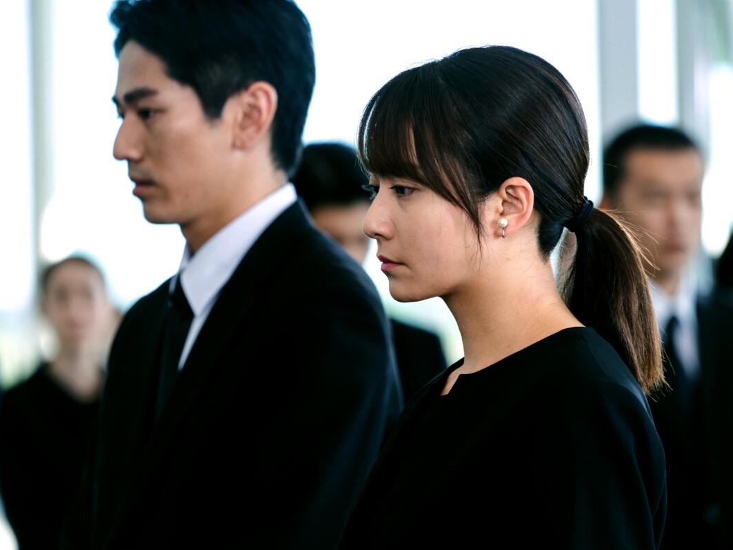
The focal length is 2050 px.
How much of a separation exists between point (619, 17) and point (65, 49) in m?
3.59

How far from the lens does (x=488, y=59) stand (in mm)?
2278

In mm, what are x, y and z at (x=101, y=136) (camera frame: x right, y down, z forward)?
(-1254, -655, 9728)

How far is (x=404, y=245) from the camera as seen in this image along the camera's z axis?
228cm

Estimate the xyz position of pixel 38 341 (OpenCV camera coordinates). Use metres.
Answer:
(-1.67, 0.34, 10.44)

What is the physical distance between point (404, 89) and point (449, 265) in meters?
0.22

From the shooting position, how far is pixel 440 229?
2230mm

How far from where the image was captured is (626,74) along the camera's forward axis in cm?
712

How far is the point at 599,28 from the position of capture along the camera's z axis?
7.17 metres

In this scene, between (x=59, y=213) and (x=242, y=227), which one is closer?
(x=242, y=227)

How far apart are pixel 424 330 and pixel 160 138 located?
216 cm

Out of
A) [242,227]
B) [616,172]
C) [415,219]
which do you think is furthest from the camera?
[616,172]

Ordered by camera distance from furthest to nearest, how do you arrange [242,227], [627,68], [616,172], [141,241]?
[141,241], [627,68], [616,172], [242,227]

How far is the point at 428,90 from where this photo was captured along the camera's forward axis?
228 cm

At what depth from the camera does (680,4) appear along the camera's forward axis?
7418 mm

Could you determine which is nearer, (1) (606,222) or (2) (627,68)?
(1) (606,222)

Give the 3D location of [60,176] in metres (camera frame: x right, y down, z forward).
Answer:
(-1.49, -0.48, 10.03)

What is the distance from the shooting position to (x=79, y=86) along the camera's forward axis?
32.4ft

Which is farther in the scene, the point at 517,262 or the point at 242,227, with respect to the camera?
the point at 242,227

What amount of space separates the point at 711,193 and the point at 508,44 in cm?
496

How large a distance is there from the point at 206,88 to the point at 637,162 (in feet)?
6.89

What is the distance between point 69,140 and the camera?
10019 mm

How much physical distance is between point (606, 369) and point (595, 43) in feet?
17.4
